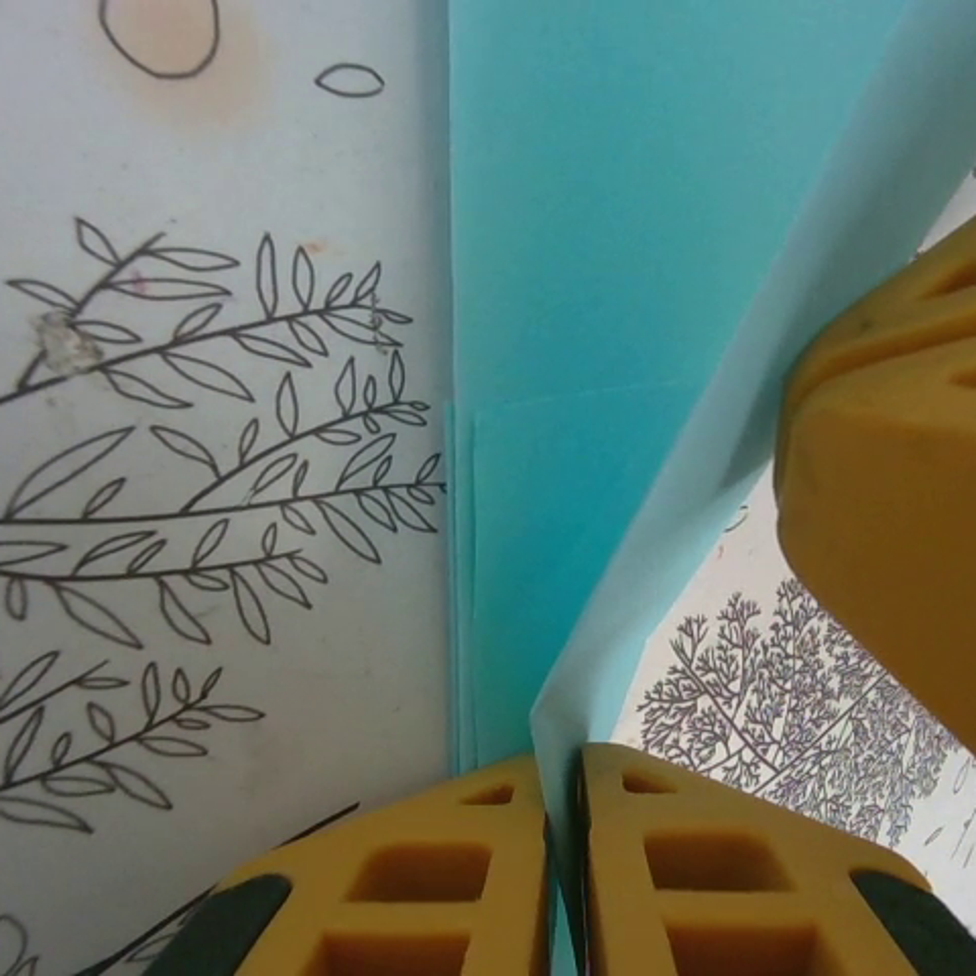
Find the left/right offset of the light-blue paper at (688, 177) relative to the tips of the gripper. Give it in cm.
Right: 1.3 centimetres.
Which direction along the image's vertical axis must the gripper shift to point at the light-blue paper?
Up.
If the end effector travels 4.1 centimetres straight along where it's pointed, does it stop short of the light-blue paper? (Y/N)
N.
